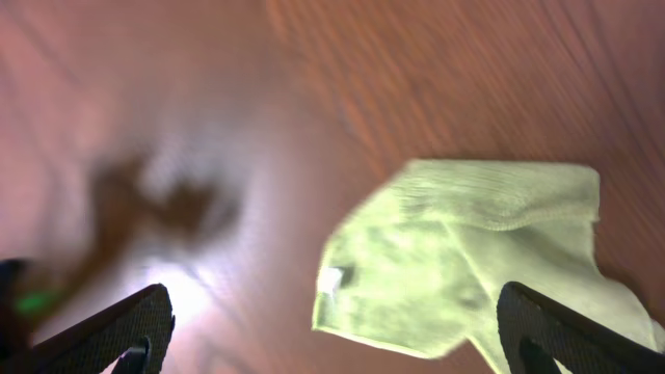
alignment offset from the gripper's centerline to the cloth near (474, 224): Right by 12.1 centimetres, then down by 7.7 centimetres.
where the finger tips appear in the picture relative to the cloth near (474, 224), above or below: Below.
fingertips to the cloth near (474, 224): 22.5 centimetres.
